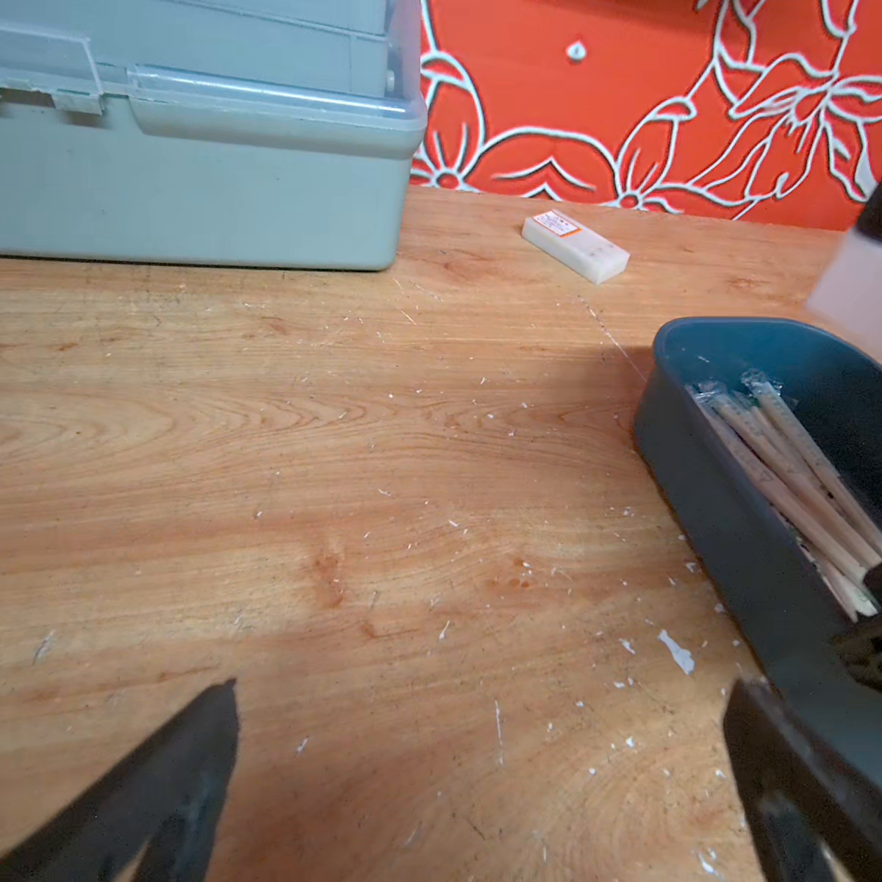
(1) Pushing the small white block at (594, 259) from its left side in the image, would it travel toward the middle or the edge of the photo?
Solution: the edge
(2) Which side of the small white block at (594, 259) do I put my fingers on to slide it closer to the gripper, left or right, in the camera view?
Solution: right
